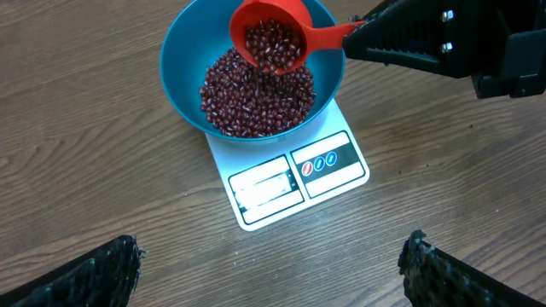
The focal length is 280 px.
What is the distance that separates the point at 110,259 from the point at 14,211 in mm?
351

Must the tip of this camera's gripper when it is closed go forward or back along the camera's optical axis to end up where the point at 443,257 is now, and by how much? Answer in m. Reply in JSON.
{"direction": "back", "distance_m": 0.019}

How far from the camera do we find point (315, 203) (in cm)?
29.5

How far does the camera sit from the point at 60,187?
32.6 cm

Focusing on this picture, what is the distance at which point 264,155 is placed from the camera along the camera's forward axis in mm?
304

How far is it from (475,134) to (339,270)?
22.7 cm

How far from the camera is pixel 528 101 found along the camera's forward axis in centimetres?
33.5

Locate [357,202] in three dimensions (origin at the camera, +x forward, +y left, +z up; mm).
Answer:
(308, -93, -53)

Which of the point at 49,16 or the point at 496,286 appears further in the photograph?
the point at 49,16

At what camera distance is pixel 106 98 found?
14.11 inches

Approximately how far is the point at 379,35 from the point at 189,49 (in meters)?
0.189

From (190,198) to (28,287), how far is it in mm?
260

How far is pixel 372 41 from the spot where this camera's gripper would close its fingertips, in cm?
15.8

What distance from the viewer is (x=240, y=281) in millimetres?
289

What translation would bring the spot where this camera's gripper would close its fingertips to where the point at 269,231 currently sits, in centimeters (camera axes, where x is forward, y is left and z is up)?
(20.7, 0.4, -5.0)

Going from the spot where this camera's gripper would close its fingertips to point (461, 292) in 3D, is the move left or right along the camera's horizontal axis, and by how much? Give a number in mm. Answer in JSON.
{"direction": "right", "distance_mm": 47}

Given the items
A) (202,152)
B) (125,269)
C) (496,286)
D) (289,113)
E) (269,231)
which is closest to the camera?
(496,286)

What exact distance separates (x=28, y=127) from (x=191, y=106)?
0.242m

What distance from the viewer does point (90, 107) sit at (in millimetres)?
355

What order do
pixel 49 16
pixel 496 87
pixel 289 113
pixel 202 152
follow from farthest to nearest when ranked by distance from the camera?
pixel 49 16 > pixel 202 152 > pixel 289 113 > pixel 496 87

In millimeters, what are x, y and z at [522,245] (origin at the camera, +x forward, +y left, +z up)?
(289, -262, -96)

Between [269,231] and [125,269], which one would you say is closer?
[125,269]

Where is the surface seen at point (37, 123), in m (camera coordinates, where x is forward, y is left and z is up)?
(0.351, 0.302, 0.040)

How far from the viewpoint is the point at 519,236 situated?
0.292 metres

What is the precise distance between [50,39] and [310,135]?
39.4 cm

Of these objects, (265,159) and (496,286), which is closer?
(496,286)

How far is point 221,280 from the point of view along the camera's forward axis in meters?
0.290
